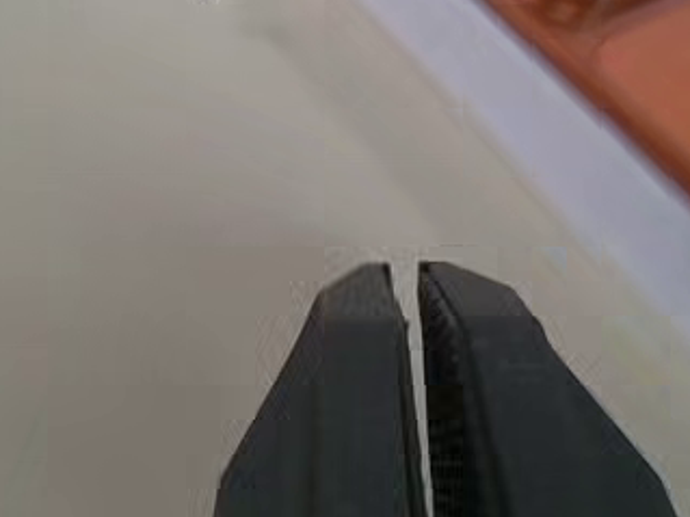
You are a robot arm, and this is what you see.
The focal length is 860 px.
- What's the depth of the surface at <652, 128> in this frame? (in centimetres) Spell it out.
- Fourteen centimetres
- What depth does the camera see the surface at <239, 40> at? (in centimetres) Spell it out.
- Sixteen centimetres
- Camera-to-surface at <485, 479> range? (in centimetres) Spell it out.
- Six centimetres
